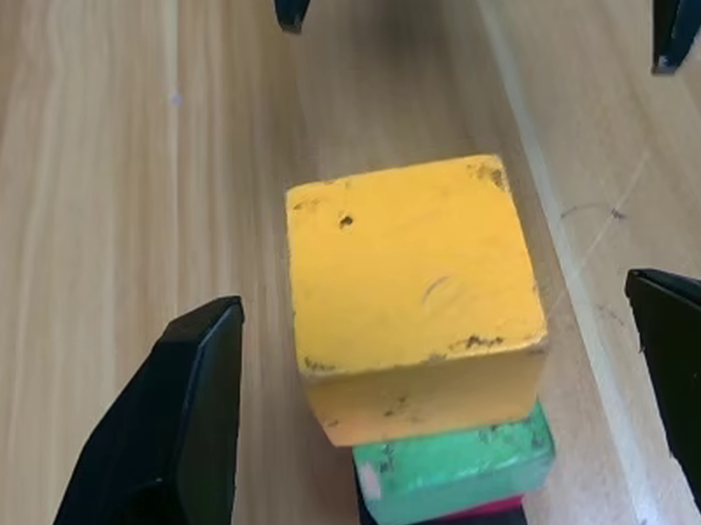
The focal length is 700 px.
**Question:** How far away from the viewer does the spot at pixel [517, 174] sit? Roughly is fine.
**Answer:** 27 centimetres

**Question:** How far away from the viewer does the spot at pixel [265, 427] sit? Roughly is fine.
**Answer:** 23 centimetres

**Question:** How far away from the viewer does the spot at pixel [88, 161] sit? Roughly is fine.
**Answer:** 30 centimetres

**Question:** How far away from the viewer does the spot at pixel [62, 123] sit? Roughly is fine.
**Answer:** 31 centimetres

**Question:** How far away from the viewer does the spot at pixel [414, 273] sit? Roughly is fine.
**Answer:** 11 centimetres

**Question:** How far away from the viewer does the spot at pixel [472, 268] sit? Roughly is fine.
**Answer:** 11 centimetres

